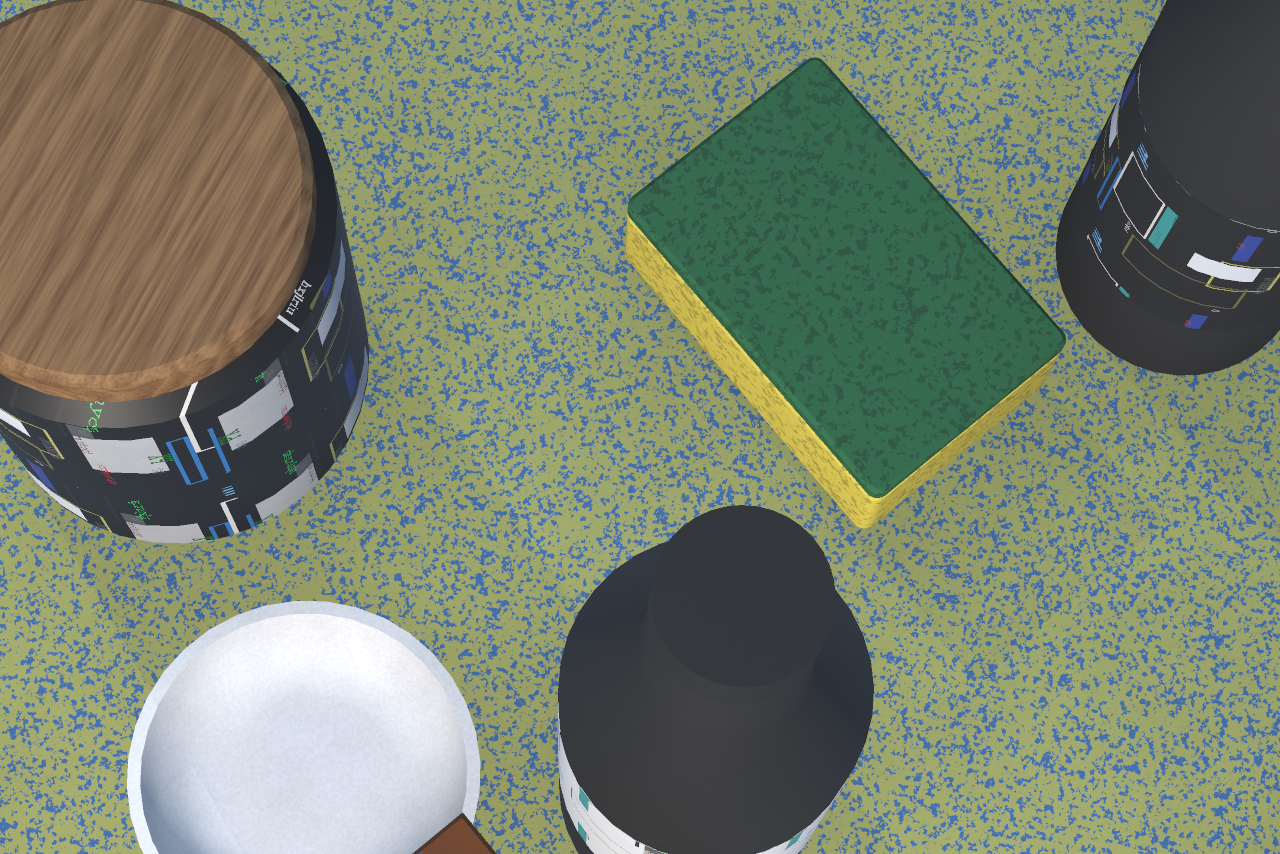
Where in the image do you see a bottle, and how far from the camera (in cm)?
[712,694], 52.6 cm

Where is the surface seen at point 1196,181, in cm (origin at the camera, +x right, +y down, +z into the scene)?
(11.3, -5.0, 65.1)

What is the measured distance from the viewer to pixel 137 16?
2.097 ft

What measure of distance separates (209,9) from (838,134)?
0.531ft

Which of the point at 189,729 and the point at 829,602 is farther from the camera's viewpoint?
the point at 189,729

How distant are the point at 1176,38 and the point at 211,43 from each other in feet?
0.628

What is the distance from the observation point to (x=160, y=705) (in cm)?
72.7

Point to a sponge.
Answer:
(840, 291)

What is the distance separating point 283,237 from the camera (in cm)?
62.9

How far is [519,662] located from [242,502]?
0.251ft

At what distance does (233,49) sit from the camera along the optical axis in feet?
2.093

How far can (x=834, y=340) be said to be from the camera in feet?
2.390

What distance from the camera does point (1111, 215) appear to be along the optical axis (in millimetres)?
709

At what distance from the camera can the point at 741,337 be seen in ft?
2.390

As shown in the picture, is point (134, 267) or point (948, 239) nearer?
point (134, 267)

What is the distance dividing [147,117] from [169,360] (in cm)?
5.0

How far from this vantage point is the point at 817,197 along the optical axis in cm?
73.6

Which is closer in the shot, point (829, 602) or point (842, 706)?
point (829, 602)

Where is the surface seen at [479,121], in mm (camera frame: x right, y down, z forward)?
(-39, -74, 781)
